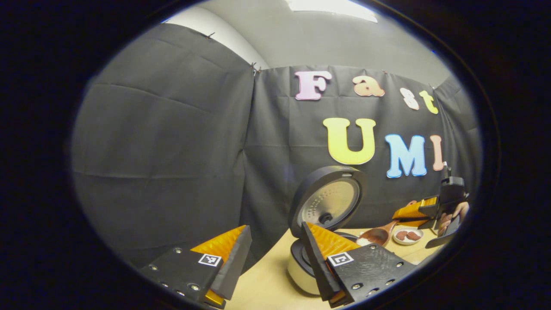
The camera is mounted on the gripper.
The depth of the surface at (269, 184) is 33 inches.
distance from the surface at (317, 117) to the surface at (332, 175) is roughly 25 inches
The camera is separated from the surface at (317, 117) by 33 inches.
The z-distance from the camera to the surface at (233, 157) is 32 inches.
As the crow flies, the surface at (372, 184) to the surface at (357, 187) is 19 inches.
Seen from the camera, the surface at (357, 187) lies at a depth of 13 inches.
The segment joining the surface at (233, 157) and the surface at (269, 184) has a length of 11 inches.
Of the surface at (372, 184) and the surface at (332, 175), the one nearer the lens is the surface at (332, 175).
